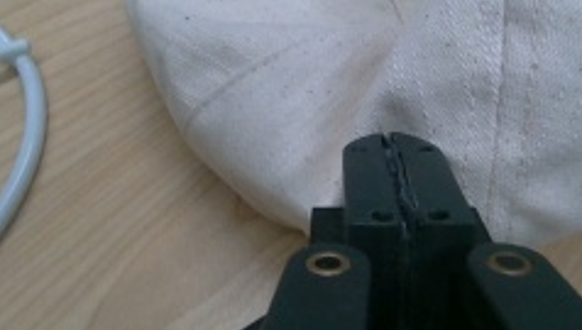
(1) What depth would a depth sensor at the camera report for pixel [67, 143]?
(a) 0.164 m (b) 0.113 m (c) 0.345 m (d) 0.238 m
Solution: (a) 0.164 m
(2) Find the depth of pixel [492, 172].
(a) 0.464 m (b) 0.099 m (c) 1.006 m (d) 0.214 m
Solution: (b) 0.099 m
(3) Please tell me whether pixel [257, 94] or pixel [509, 79] is farther from the camera.
(a) pixel [257, 94] (b) pixel [509, 79]
Solution: (a) pixel [257, 94]
